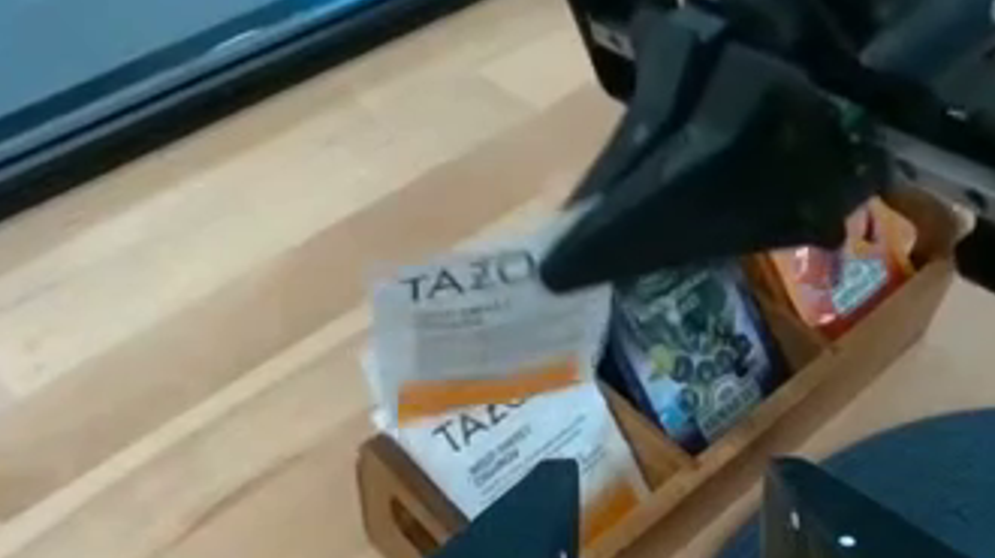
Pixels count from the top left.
The lateral correction needed for the white-and-orange sachet at column 477, row 306 is to the left.
The white-and-orange sachet at column 477, row 306 appears at a camera distance of 26.3 cm.
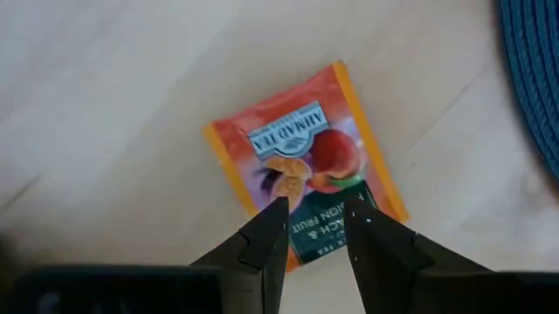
The orange sachet at column 305, row 161 appears at a camera distance of 12.3 cm.
